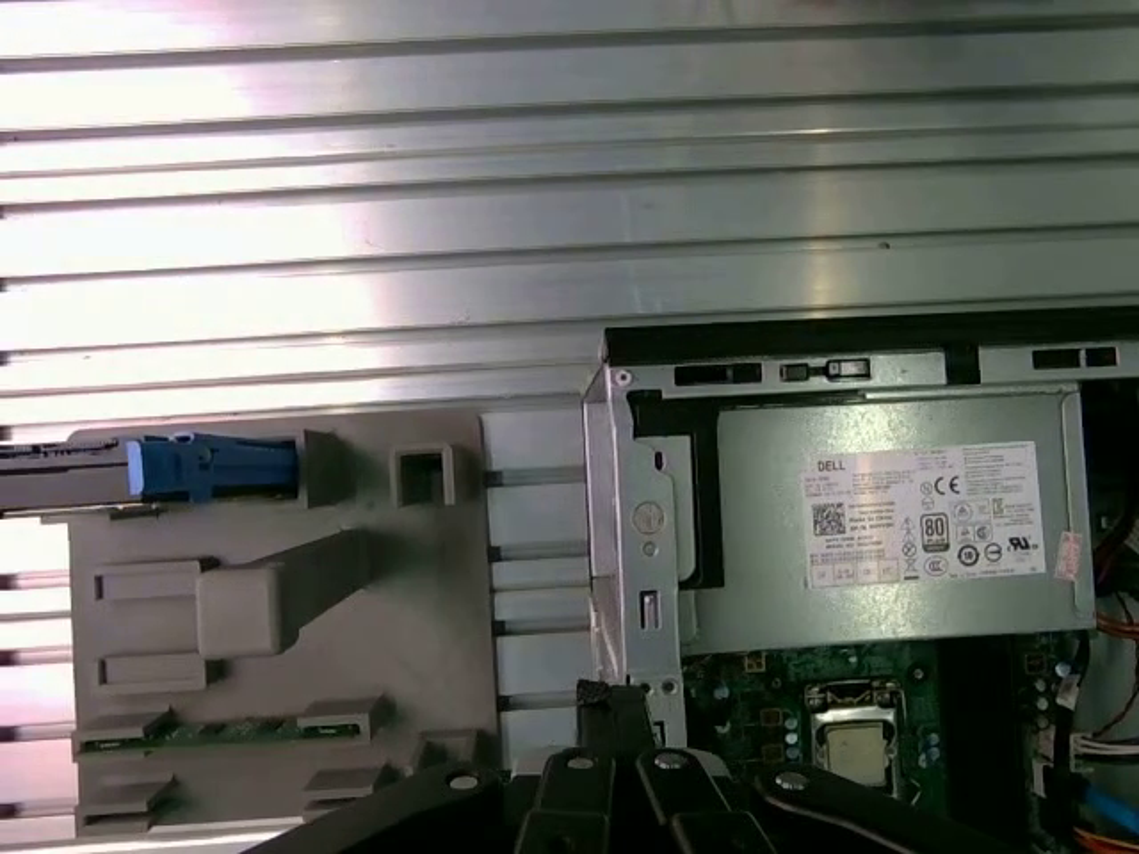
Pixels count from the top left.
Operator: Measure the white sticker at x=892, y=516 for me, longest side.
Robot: 7.6 cm.
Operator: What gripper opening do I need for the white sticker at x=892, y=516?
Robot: 4.1 cm.
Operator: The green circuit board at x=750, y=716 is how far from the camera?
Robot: 35.4 cm.
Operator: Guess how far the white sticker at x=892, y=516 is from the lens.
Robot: 22.2 cm.
